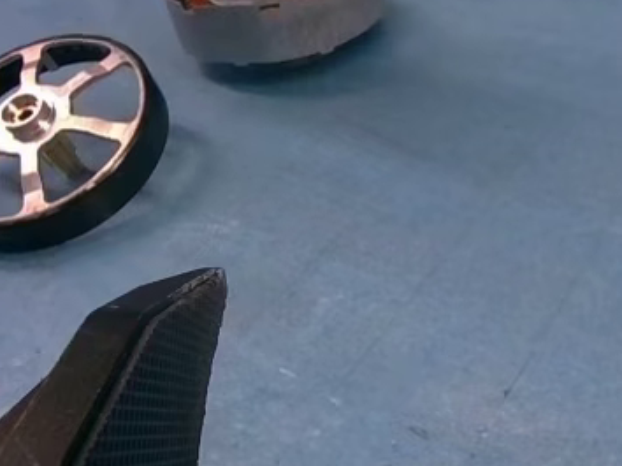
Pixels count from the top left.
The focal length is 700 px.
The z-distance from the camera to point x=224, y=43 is 11.3 inches.
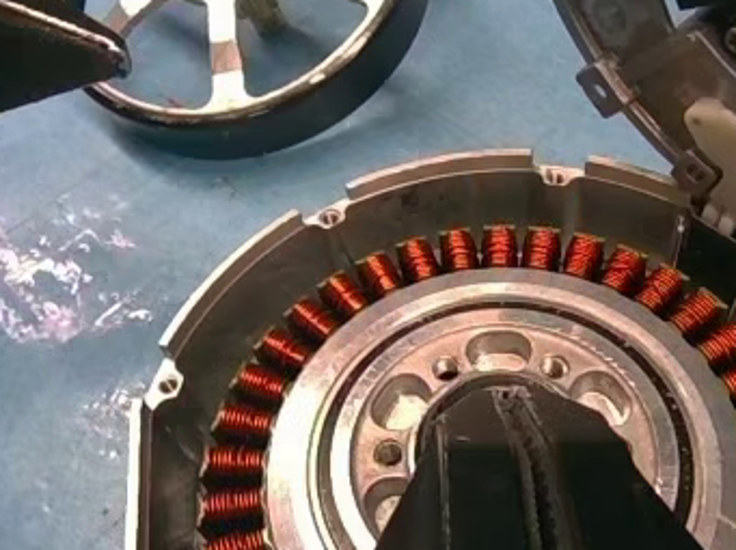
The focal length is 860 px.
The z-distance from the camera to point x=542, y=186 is 5.2 inches.
